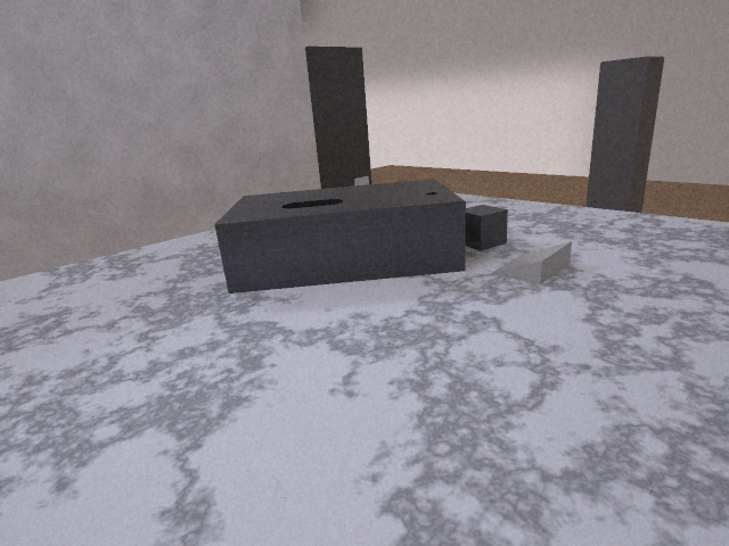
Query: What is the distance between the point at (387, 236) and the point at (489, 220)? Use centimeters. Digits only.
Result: 12
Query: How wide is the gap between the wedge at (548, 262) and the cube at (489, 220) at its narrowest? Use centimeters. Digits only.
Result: 4
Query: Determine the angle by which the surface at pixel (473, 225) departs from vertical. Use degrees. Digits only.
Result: 0
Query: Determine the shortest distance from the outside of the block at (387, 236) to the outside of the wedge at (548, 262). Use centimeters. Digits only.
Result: 2
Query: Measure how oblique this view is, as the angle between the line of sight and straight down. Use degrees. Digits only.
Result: 69
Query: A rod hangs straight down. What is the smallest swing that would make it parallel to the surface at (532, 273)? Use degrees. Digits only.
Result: 0
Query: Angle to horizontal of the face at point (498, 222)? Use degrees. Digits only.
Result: 90
